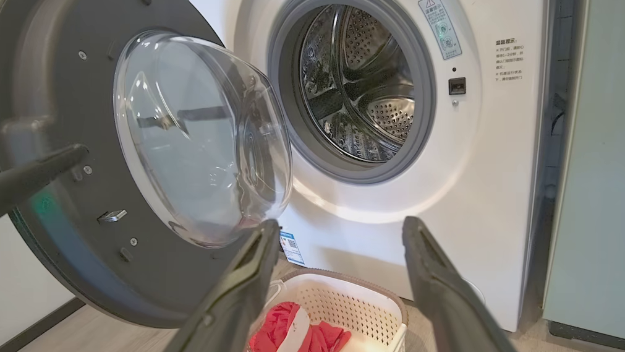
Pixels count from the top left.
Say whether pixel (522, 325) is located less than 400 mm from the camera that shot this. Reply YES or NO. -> NO.
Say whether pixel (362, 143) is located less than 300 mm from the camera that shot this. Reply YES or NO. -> NO.
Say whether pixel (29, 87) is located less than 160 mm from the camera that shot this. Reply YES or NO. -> NO.
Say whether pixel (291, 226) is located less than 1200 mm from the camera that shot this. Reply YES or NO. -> YES.
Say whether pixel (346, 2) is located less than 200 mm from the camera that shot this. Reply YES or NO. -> NO.
